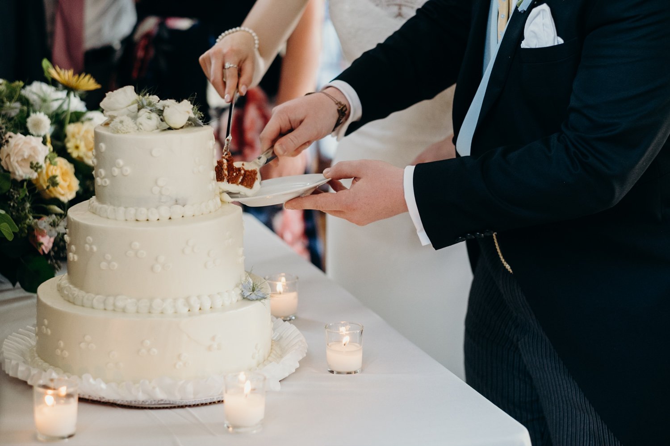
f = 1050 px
1. Given the white plate at (281, 189) and the three-tier wedding cake at (152, 266), return the one closer to the camera.
three-tier wedding cake
2. camera distance: the white shirt cuff at (413, 204) less than the glass votive candle holder at (56, 408)? (Y/N)
N.
3. i need the depth for the white flower cake topper at (147, 112)
Use centimetres.
135
4. From this vantage point, how far off is pixel (580, 324)? Use centimetres.
140
5. distance camera pixel (386, 177)
Use centimetres.
142
